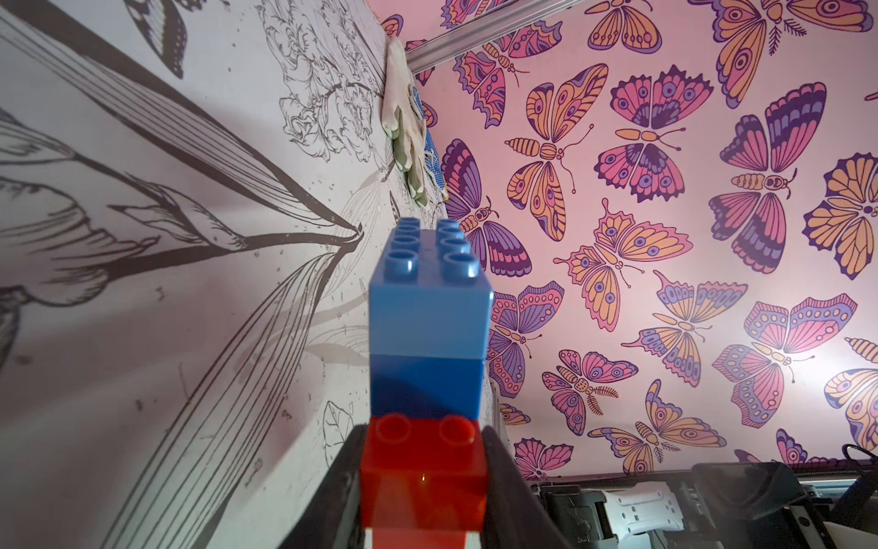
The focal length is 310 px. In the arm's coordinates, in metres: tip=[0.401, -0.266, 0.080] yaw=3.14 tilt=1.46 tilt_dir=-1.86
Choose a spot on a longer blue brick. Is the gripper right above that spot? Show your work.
Longer blue brick: pixel (422, 387)
Where the gripper would land: (252, 468)
Error right in the picture ≈ -0.018 m, ignoring height (the point only appears right of the landing spot because of the viewpoint)
Error up in the picture ≈ 0.008 m
Picture right, in the arm's axes = (cos(yaw), sin(yaw)) = (cos(3.14), sin(3.14)) = (-1.000, 0.002)
Picture up, in the arm's axes = (-sin(yaw), cos(yaw)) = (-0.002, -1.000)
Move = error right · picture right + error up · picture up = -0.018 · (-1.000, 0.002) + 0.008 · (-0.002, -1.000) = (0.018, -0.008) m
Goal = tip + move = (0.401, -0.266) + (0.018, -0.008) = (0.419, -0.274) m
Length of the move = √(0.018² + (-0.008)²) = 0.01970 m
Lined up (within 0.02 m)? 0.01970 < 0.02, so yes
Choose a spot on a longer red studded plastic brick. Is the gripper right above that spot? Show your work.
Longer red studded plastic brick: pixel (422, 465)
Where the gripper would land: (252, 468)
Error right in the picture ≈ -0.018 m, ignoring height (the point only appears right of the landing spot because of the viewpoint)
Error up in the picture ≈ -0.011 m
Picture right, in the arm's axes = (cos(yaw), sin(yaw)) = (cos(3.14), sin(3.14)) = (-1.000, 0.002)
Picture up, in the arm's axes = (-sin(yaw), cos(yaw)) = (-0.002, -1.000)
Move = error right · picture right + error up · picture up = -0.018 · (-1.000, 0.002) + (-0.011) · (-0.002, -1.000) = (0.018, 0.011) m
Goal = tip + move = (0.401, -0.266) + (0.018, 0.011) = (0.419, -0.255) m
Length of the move = √(0.018² + 0.011²) = 0.021 m
Lined up (within 0.02 m)? 0.021 ≥ 0.02, so no
